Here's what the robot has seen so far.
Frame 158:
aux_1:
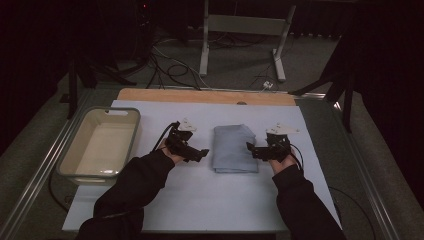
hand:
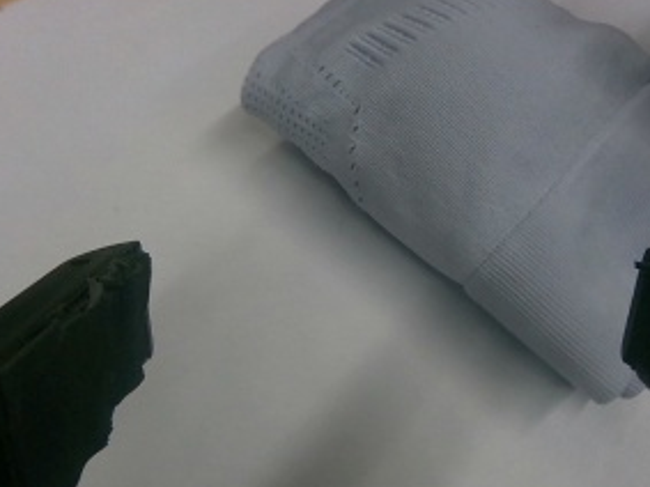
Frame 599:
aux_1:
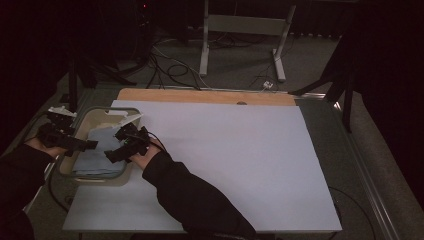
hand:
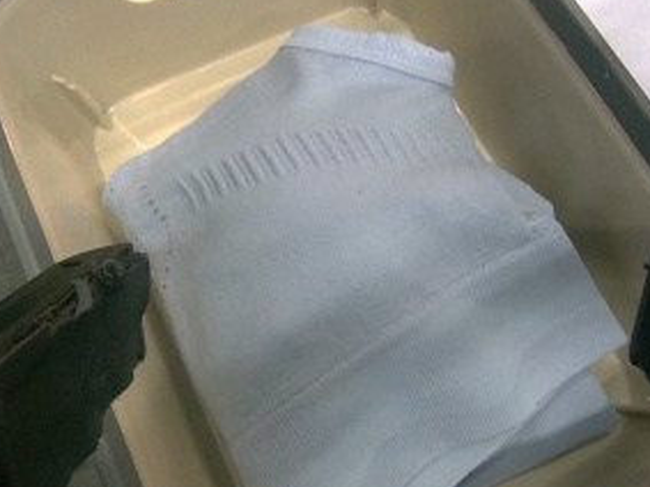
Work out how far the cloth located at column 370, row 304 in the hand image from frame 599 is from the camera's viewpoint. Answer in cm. 16.7 cm
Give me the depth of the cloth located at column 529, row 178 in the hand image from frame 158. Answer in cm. 15.7 cm
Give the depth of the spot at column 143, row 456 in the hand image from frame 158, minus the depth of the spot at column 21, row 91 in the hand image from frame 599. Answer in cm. -3.7 cm
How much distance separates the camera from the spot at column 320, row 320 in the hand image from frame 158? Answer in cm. 17.9 cm
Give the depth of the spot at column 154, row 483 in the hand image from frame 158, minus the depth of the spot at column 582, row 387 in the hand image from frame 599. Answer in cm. -4.8 cm
